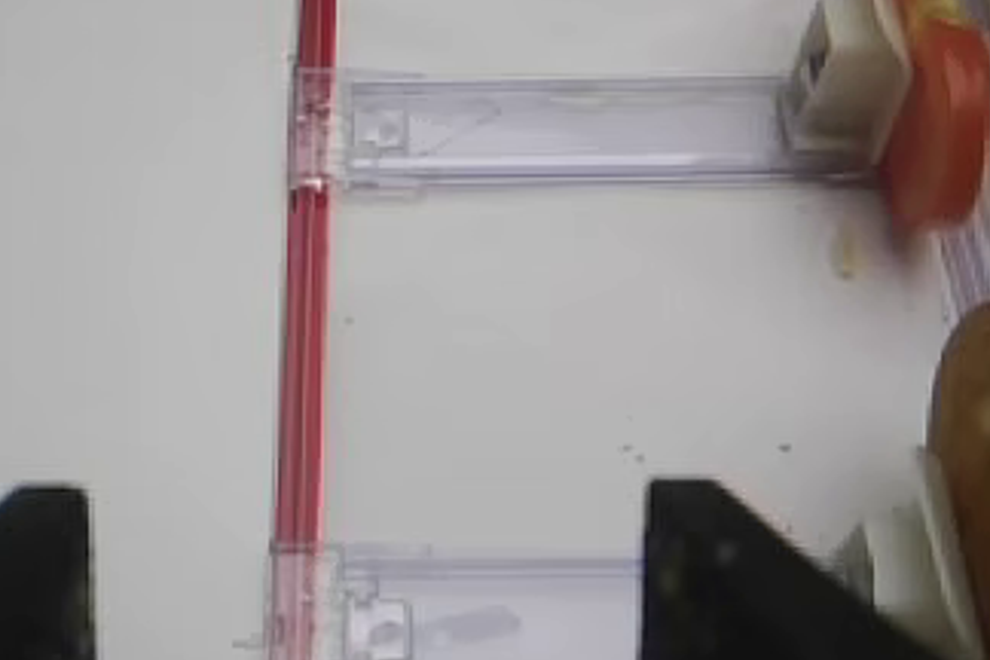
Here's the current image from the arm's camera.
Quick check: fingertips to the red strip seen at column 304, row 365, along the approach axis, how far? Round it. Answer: ~0.23 meters
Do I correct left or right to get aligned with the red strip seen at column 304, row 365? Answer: Left
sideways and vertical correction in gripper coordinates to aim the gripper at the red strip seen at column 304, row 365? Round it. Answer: 0.01 meters left, 0.09 meters down
